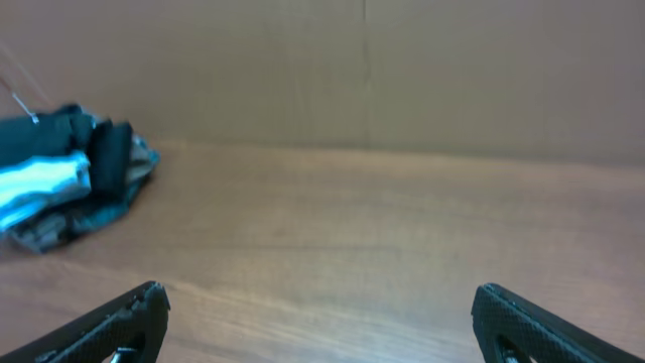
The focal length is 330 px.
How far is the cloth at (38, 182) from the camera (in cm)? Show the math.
Physical span ≈ 8.0 cm
Edges: (28, 159), (49, 206)
Span in the image = √((49 − 28)² + (206 − 159)²) = 51 px
Depth = focal length × physical span / span in the image = 330 × 8.0 / 51 = 51.8 cm
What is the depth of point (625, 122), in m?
0.56
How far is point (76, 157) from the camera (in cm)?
52.4
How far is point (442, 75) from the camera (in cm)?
57.6
